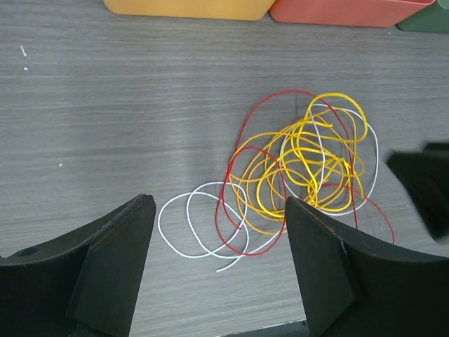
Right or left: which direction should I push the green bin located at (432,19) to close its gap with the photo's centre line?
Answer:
left
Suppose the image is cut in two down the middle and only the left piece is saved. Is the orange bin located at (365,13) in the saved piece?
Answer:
no
